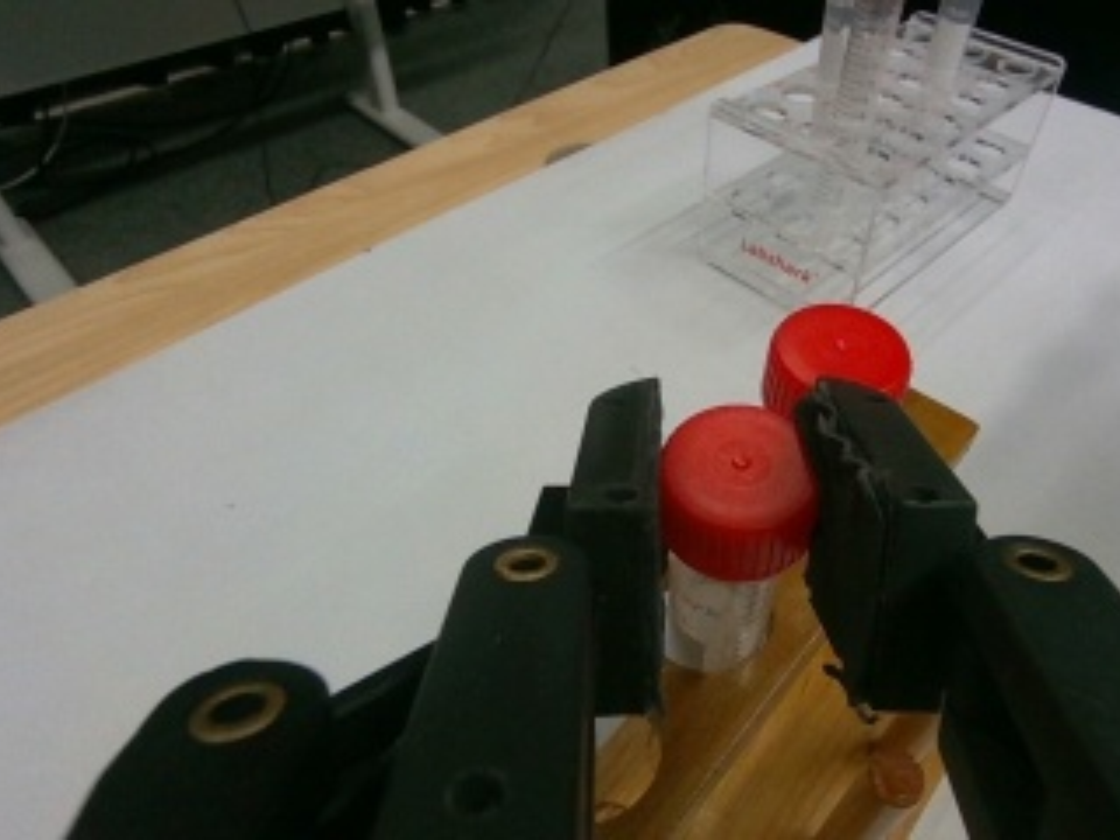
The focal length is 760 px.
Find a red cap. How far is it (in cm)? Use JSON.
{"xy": [733, 470], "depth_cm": 8.2}
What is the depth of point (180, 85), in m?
1.80
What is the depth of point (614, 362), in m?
0.30
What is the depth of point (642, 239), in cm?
35.8
